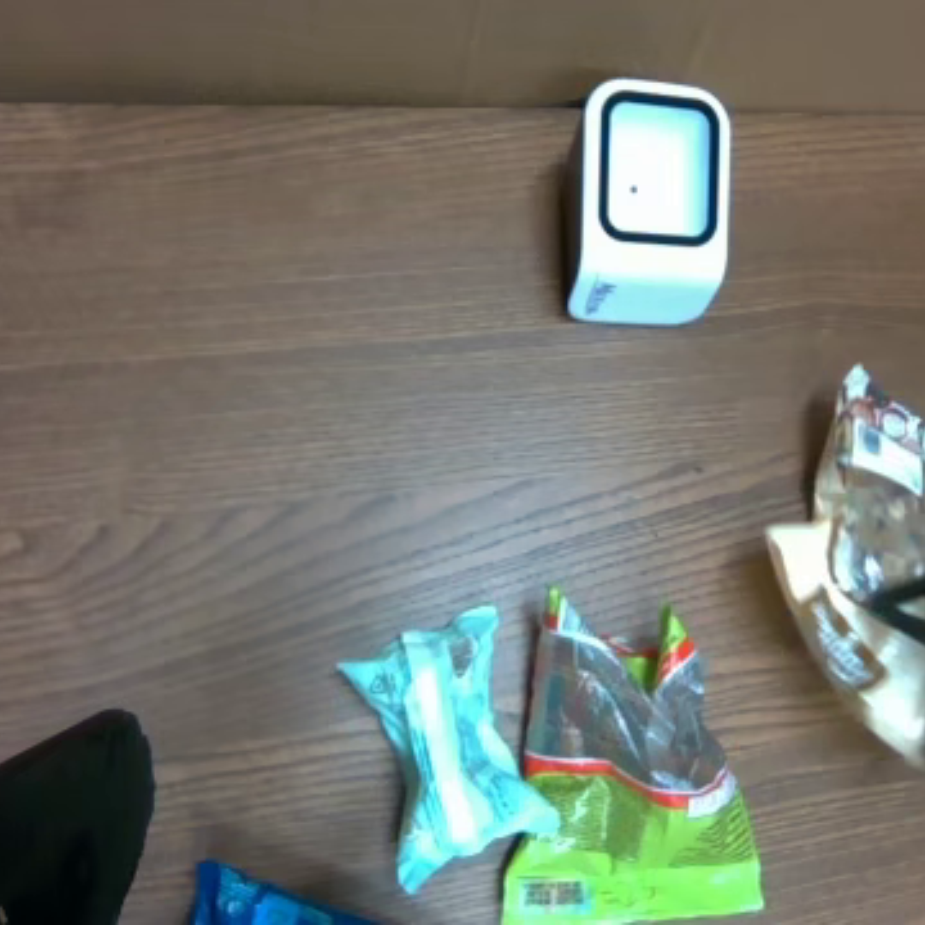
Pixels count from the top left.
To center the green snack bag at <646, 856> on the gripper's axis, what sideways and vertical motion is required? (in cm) It's 3.4 cm to the right and 29.8 cm down in the gripper's frame.
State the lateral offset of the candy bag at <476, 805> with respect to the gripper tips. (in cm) 5.0 cm to the left, approximately.
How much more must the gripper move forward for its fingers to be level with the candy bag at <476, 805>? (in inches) About 8.6 in along the axis.
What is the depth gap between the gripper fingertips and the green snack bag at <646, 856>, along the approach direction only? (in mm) About 225 mm, forward only.
